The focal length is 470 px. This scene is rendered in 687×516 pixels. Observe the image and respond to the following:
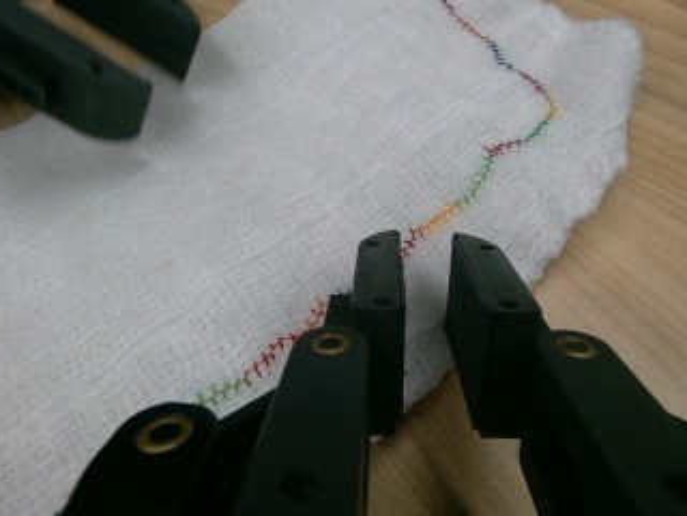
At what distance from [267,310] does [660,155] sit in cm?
11.9

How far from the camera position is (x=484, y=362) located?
0.072m

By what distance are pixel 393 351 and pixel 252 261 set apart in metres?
0.046

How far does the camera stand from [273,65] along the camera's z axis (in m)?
0.161

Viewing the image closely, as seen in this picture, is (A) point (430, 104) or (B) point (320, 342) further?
(A) point (430, 104)

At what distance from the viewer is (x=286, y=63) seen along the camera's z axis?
6.32 inches

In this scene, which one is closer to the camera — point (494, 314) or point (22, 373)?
point (494, 314)

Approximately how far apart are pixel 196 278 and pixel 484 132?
0.288ft

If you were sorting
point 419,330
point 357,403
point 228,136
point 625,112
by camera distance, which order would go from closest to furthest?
point 357,403, point 419,330, point 625,112, point 228,136

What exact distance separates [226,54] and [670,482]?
0.554 ft

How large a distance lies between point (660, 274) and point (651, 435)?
78 millimetres

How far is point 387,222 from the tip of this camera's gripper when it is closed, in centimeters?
1.7

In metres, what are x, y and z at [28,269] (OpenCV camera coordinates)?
(-0.073, 0.003, 0.115)

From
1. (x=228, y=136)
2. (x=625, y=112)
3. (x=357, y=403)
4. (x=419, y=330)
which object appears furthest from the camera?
(x=228, y=136)

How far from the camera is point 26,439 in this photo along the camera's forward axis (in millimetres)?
95

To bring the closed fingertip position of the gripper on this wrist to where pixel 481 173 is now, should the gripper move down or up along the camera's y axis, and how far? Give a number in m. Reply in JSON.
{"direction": "up", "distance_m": 0.027}

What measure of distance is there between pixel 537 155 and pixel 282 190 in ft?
0.231

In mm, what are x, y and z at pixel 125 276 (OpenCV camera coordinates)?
(-49, 4, 110)

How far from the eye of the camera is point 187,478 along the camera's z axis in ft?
0.168

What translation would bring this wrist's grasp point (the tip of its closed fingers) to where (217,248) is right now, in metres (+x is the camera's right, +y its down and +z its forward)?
(-0.048, -0.009, 0.001)

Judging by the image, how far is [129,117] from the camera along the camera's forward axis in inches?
4.89

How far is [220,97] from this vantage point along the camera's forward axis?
0.157 meters

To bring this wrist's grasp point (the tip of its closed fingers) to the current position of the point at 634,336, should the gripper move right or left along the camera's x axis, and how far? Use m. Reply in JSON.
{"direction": "right", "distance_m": 0.048}

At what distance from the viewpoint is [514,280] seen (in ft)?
0.253

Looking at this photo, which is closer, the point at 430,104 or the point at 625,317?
the point at 625,317

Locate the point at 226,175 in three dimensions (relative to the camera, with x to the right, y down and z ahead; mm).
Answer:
(-34, -24, 141)

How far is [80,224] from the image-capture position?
0.136 meters
